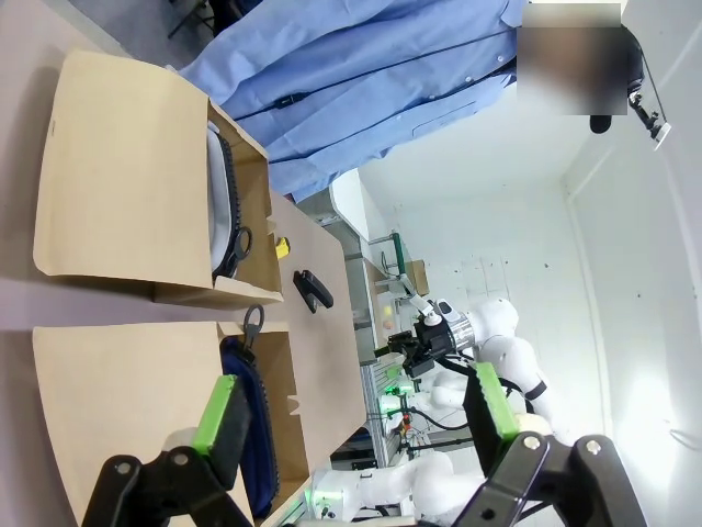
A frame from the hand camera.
Looking through the camera, pixel (317, 430) is about 0.79 metres away.
The distance of pixel (563, 136) from pixel (552, 245) is about 1.11 metres.
Taking depth into account, pixel (426, 253) and pixel (317, 430) are 3.23 metres apart.
The picture puts pixel (172, 305) at a depth of 0.45 metres.
As the crow flies, pixel (172, 305) to pixel (75, 407) is 0.23 metres.
Comparing pixel (552, 245) and pixel (75, 407), the smaller distance from the camera belongs to pixel (75, 407).
